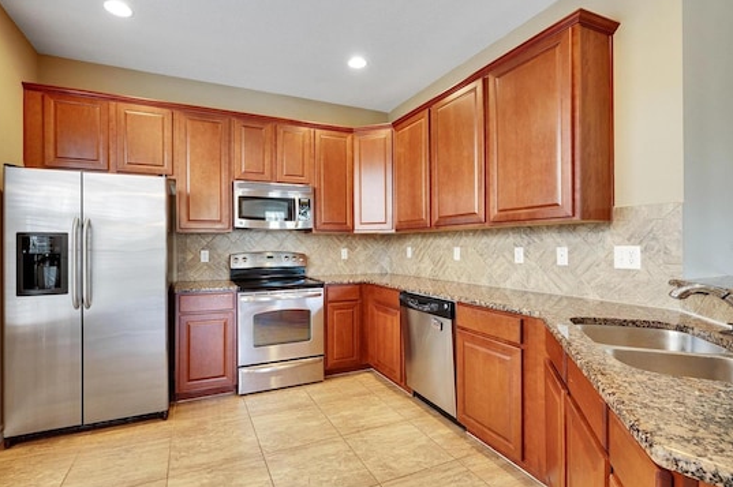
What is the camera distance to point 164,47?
2758 mm

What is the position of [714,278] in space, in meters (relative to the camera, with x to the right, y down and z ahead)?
(1.68, 0.18, 1.87)

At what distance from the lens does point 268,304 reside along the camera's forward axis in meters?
3.01

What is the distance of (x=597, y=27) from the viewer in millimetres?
2027

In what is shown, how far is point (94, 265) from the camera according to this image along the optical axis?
2.29 meters

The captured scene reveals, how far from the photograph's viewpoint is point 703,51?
1.90 meters

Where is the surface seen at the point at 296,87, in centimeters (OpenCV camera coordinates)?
(-72, -157, 361)

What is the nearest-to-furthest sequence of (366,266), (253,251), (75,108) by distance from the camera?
(75,108) < (253,251) < (366,266)

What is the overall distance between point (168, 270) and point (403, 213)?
6.86 ft

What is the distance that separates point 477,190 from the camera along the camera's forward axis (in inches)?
101

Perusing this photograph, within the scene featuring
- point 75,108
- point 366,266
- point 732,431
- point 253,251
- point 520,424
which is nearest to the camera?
point 732,431

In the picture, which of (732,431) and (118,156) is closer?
(732,431)

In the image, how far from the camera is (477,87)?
2.53m

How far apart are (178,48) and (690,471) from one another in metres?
3.55

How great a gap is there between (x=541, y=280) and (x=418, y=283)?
985mm

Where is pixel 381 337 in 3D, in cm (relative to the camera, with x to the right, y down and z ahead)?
(12, 85, 325)

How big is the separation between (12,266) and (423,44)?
324 cm

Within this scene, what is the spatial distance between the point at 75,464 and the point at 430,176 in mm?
3079

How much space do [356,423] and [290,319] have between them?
1.05 metres

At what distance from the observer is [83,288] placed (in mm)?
2249

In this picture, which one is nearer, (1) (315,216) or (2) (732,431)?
(2) (732,431)

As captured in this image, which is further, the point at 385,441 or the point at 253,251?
the point at 253,251

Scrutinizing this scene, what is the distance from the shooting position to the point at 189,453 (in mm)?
2075
